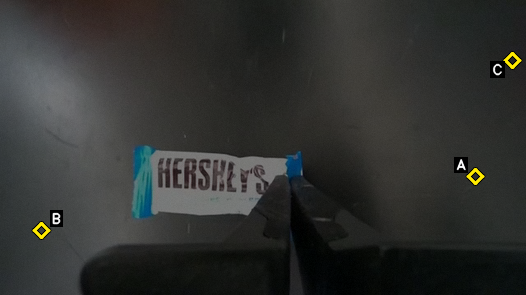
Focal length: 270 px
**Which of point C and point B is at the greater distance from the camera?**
point B

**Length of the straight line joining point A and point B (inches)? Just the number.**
10.3

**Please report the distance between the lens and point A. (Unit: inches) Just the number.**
4.7

